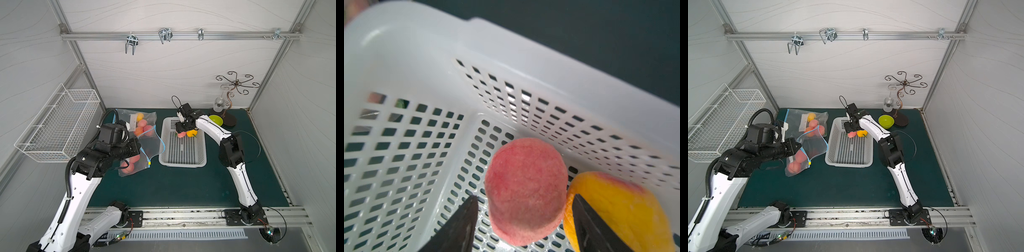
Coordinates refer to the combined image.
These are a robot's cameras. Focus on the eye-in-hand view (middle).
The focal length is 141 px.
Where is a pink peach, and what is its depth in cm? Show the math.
Location: (526, 191)
Endpoints: (486, 197), (567, 186)
Span in pixels = sqrt((567 - 486)^2 + (197 - 186)^2) = 82 px
Real span ≈ 5.5 cm
Distance from the camera = focal length * real span / span in pixels = 141 * 5.5 / 82 = 9.5 cm
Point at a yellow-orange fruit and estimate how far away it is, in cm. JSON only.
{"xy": [622, 207], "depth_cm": 8.9}
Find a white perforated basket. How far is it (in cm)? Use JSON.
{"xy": [403, 54], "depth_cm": 8.2}
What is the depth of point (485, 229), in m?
0.165
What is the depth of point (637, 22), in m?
0.163
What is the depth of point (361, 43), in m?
0.071
